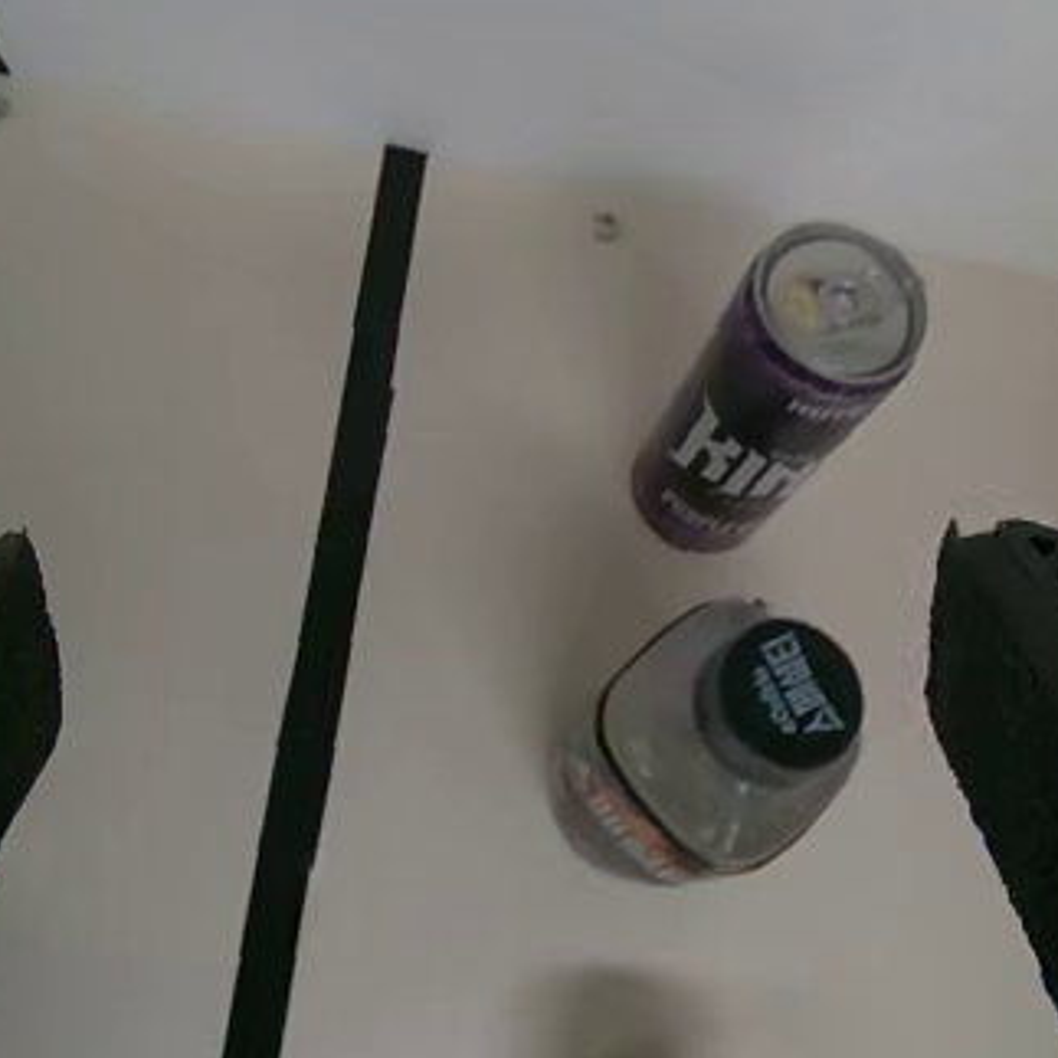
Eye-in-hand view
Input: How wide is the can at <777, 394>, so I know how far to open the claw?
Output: approx. 5.2 cm
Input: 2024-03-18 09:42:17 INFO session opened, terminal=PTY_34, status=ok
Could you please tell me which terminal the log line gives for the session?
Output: Terminal PTY_34
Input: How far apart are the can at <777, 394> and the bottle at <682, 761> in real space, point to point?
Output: approx. 11.4 cm
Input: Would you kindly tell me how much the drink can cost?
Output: I can't tell the can's price from a photo.
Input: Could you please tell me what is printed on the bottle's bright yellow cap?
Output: The cap is dark, not yellow.
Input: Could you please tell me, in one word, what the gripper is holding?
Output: Nothing
